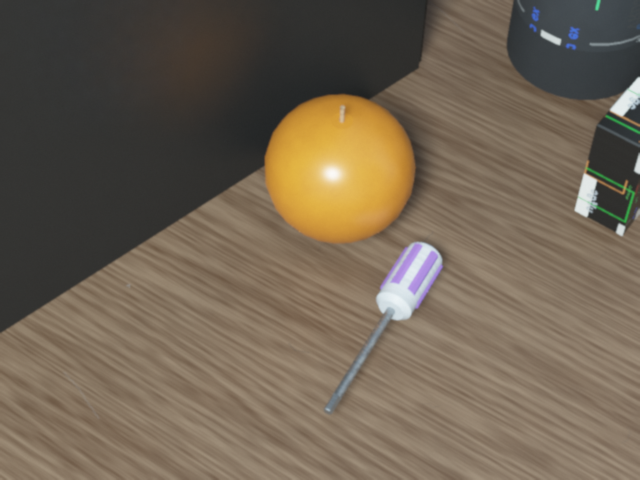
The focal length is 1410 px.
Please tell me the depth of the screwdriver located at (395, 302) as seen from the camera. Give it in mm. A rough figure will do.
About 731 mm from the camera.

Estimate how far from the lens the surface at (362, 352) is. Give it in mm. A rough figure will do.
The surface at (362, 352) sits about 717 mm away.

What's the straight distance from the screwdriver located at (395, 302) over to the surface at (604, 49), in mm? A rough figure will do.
Roughly 211 mm in a straight line.

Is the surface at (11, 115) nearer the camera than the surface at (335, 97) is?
Yes

